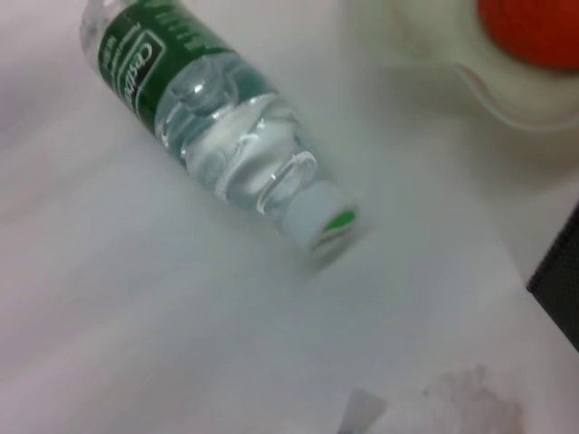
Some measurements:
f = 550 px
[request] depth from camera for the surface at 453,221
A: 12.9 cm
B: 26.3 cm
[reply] B
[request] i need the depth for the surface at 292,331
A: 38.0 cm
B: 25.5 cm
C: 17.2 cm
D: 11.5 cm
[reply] B
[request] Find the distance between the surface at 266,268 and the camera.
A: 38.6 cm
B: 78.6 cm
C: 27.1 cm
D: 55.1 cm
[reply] C
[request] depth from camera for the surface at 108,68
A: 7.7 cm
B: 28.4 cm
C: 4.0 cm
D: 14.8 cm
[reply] B
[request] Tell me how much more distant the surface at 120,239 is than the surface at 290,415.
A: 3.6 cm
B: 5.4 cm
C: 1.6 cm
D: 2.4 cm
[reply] B
